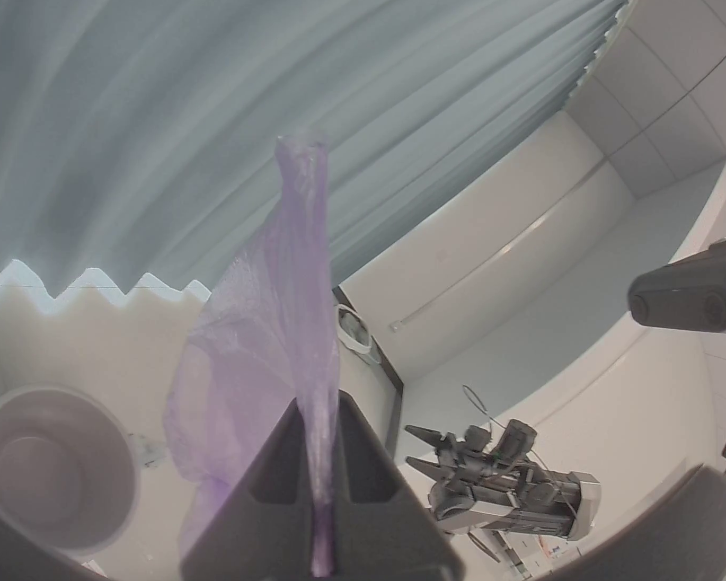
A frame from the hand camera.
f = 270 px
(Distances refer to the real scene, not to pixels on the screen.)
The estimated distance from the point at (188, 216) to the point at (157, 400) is 480mm.
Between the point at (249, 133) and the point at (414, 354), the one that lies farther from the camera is the point at (414, 354).
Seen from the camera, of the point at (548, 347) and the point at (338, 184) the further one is the point at (548, 347).
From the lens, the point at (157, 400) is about 563mm away.
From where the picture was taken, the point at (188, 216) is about 523mm away.
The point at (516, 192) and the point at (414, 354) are 1482mm apart.
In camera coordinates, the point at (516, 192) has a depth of 1947mm.
